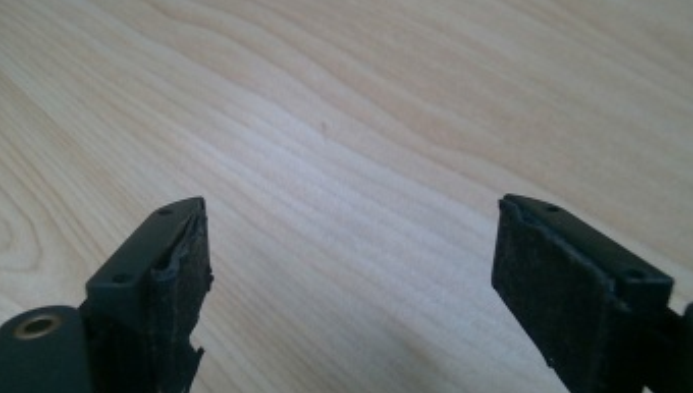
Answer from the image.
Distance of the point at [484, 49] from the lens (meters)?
0.194 m
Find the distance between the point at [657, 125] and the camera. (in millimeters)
179 mm
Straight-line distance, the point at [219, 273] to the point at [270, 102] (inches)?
2.8 in
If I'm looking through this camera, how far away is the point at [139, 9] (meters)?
0.198 m
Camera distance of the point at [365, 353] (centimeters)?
12.9 cm
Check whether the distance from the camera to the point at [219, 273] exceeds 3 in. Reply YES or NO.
YES
